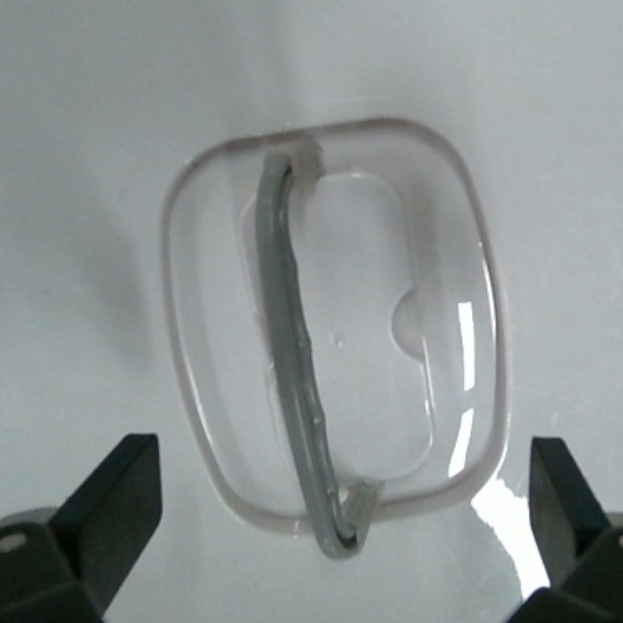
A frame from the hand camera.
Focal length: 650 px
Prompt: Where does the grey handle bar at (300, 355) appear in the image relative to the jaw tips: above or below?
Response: In the image, the grey handle bar at (300, 355) is above the jaw tips.

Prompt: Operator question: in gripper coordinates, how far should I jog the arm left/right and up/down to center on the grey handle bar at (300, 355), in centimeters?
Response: You'd move 1.5 centimeters left and 2.2 centimeters up.

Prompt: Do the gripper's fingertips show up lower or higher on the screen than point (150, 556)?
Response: The gripper's fingertips are higher in the 2D image.

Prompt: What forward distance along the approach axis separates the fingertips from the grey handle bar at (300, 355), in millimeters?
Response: 29 millimeters or so.

